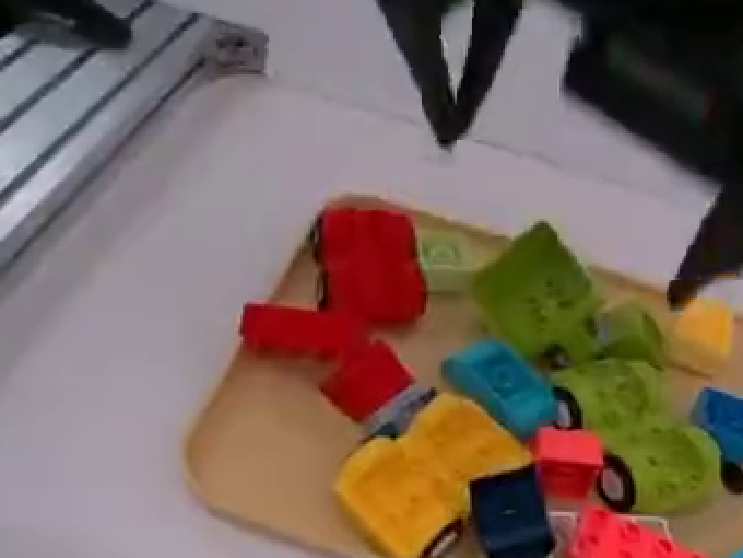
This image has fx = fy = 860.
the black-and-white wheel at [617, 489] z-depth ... 43.3 centimeters
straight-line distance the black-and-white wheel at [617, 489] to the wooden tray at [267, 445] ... 17.9 centimeters
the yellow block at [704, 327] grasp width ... 3.5 centimeters
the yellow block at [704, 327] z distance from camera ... 52.4 centimeters
